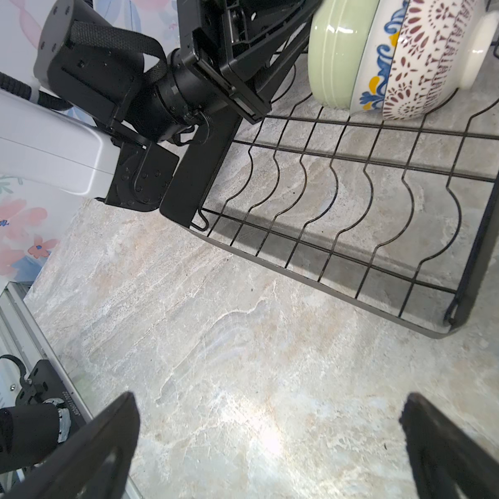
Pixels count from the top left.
Is 90 mm of forward travel enough to carry the fingertips beyond the point where they line up with the white patterned bowl at (x=423, y=56)?
No.
Toward the pale green bowl at (x=337, y=48): must the white patterned bowl at (x=423, y=56) shift left or right in the frame?
Left.
